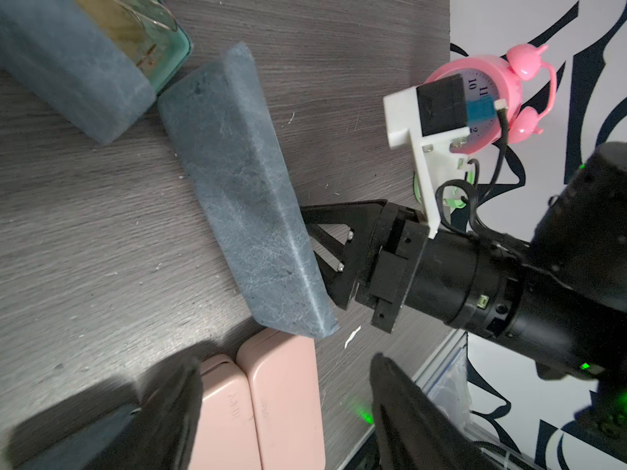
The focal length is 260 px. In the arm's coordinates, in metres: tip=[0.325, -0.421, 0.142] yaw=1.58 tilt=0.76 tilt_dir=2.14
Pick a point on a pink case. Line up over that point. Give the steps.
Pink case: at (277, 363)
Going straight down, the gripper lands at: (176, 290)
Error right in the image: about 0.068 m
Error up in the image: about -0.064 m
Image right, in the arm's axes = (cos(yaw), sin(yaw)) = (cos(1.58), sin(1.58)) = (-0.009, 1.000)
Image up, in the arm's axes = (-sin(yaw), cos(yaw)) = (-1.000, -0.009)
Move = error right * image right + error up * image up = 0.068 * (-0.009, 1.000) + (-0.064) * (-1.000, -0.009) = (0.063, 0.069) m
Target = tip + move = (0.325, -0.421) + (0.063, 0.069) = (0.388, -0.352) m
Distance to move = sqrt(0.063^2 + 0.069^2) = 0.093 m
Already lined up (within 0.02 m)? 0.093 >= 0.02, so no
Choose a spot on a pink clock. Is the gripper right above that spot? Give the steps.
Pink clock: at (493, 77)
Going straight down, the gripper lands at: (176, 290)
Error right in the image: about 0.305 m
Error up in the image: about 0.181 m
Image right, in the arm's axes = (cos(yaw), sin(yaw)) = (cos(1.58), sin(1.58)) = (-0.009, 1.000)
Image up, in the arm's axes = (-sin(yaw), cos(yaw)) = (-1.000, -0.009)
Move = error right * image right + error up * image up = 0.305 * (-0.009, 1.000) + 0.181 * (-1.000, -0.009) = (-0.184, 0.303) m
Target = tip + move = (0.325, -0.421) + (-0.184, 0.303) = (0.141, -0.118) m
Distance to move = sqrt((-0.184)^2 + 0.303^2) = 0.354 m
Lined up (within 0.02 m)? 0.354 >= 0.02, so no
